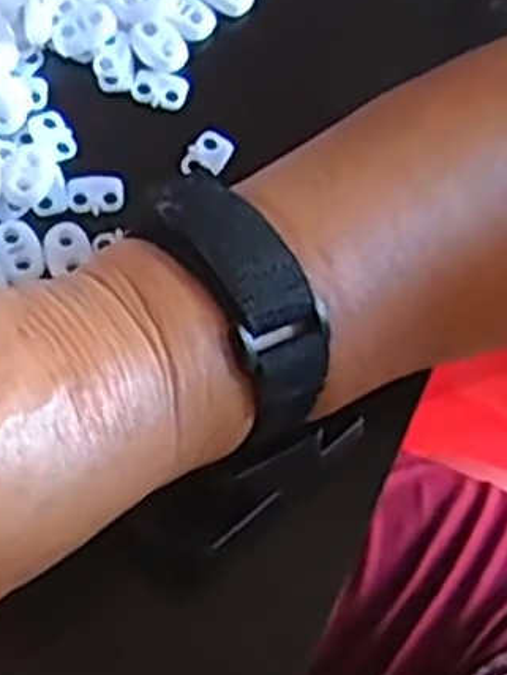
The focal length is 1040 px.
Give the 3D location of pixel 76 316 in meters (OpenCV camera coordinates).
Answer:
(-0.041, -0.005, 0.238)

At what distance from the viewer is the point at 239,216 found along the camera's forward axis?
0.861 feet

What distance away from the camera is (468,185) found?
0.29 metres

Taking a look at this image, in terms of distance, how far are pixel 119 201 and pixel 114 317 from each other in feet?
0.38

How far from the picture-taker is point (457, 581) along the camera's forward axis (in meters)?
0.48

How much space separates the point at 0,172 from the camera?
33.4cm

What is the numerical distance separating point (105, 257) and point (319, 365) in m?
0.06

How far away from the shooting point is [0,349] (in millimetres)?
218

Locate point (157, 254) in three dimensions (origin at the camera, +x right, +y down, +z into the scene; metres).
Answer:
(-0.024, -0.020, 0.257)

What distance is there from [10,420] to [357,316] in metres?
0.10

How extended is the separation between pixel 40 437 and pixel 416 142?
0.441 ft

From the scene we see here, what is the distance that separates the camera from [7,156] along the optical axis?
1.115 feet

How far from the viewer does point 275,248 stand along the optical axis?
0.846 feet

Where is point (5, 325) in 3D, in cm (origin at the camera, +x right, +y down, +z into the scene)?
(-5.5, -0.3, 22.5)

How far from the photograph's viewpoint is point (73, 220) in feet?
1.13

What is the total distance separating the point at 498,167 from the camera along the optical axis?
0.947 feet

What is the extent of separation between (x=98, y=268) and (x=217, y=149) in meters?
0.12
